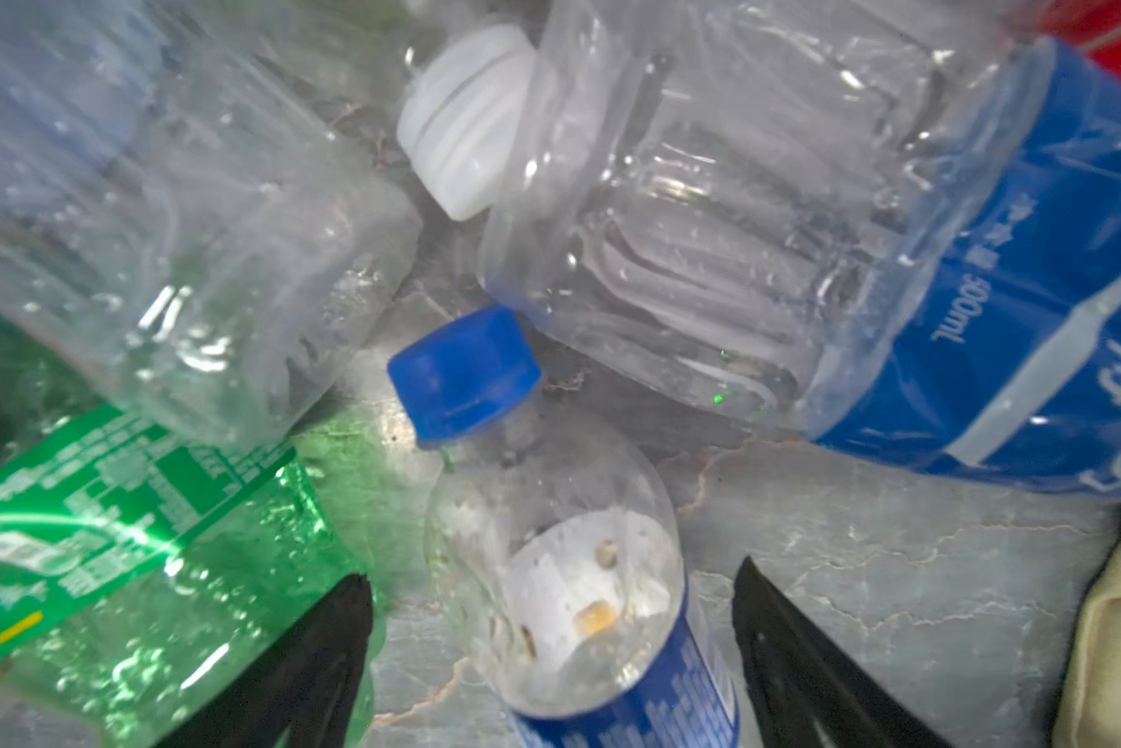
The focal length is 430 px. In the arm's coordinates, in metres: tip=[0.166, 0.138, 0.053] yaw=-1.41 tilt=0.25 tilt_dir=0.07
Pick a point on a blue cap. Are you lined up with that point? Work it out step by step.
Blue cap: at (468, 372)
Where the gripper would land: (548, 598)
Offset right in the image: about -0.017 m
Offset up in the image: about 0.047 m
Image right, in the arm's axes = (cos(yaw), sin(yaw)) = (cos(-1.41), sin(-1.41)) = (0.160, -0.987)
Image up, in the arm's axes = (-sin(yaw), cos(yaw)) = (0.987, 0.160)
Move = offset right * image right + offset up * image up = -0.017 * (0.160, -0.987) + 0.047 * (0.987, 0.160) = (0.044, 0.024) m
Goal = tip + move = (0.166, 0.138) + (0.044, 0.024) = (0.210, 0.162) m
Distance to move = sqrt(0.044^2 + 0.024^2) = 0.050 m
Lined up (within 0.02 m)? 0.050 >= 0.02, so no
